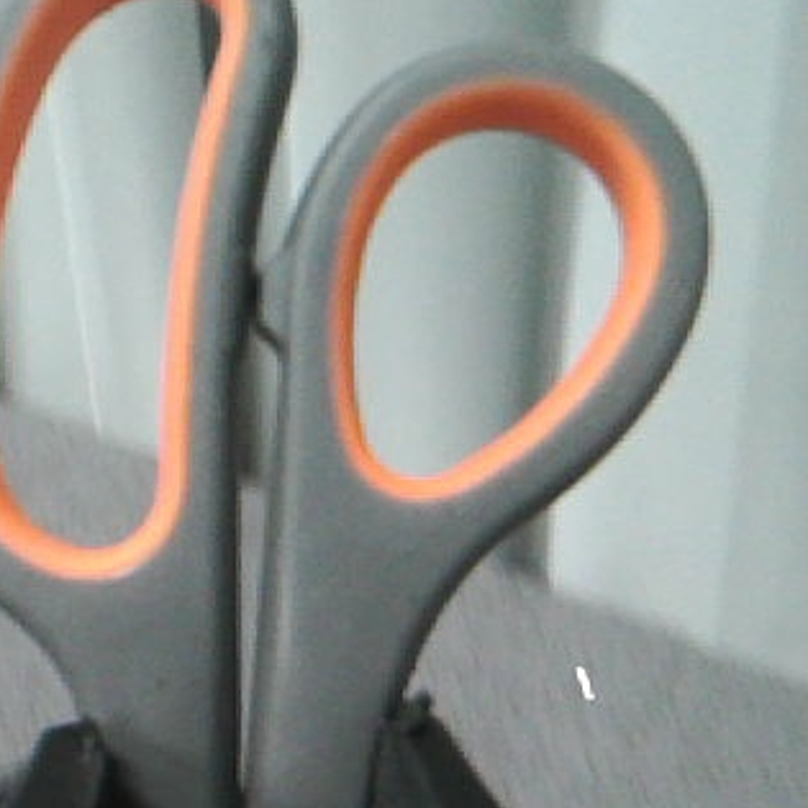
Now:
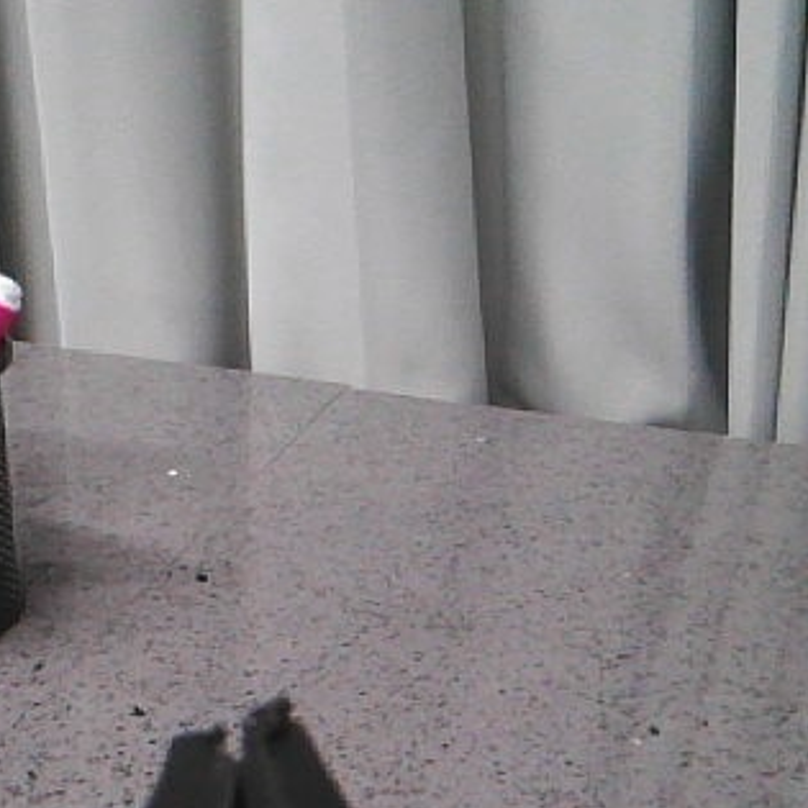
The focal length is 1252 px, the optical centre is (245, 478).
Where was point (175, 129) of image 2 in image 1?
[487, 278]
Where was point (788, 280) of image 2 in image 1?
out of view
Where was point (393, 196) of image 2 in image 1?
[802, 433]
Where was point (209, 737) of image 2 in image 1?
on the gripper
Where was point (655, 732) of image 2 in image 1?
out of view
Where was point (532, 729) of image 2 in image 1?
out of view
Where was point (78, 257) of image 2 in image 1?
hidden
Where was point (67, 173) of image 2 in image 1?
hidden
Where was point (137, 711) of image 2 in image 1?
out of view
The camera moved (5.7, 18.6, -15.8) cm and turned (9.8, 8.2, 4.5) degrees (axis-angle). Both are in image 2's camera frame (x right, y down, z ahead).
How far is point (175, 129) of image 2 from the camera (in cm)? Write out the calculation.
Match in image 1: (487, 278)
Lens distortion: small
With the camera's turn undone = (487, 278) rotated by (-9.8, -8.2, -4.5) degrees = (295, 485)
Shift in y = 485 − 129 = 356 px
Pixels from centre = 485 − 478 = 7 px
Depth = (focal length × move down − pixels from centre × move ahead) / shift = (1252 × 18.6 − 7 × (-15.8)) / 356 = (23287.2 − (-110.6)) / 356 = 23397.8 / 356 = 65.7 cm
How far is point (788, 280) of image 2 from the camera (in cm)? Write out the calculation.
Match in image 1: out of view, so can't triangulate
Estimated depth ≈ 58.8 cm
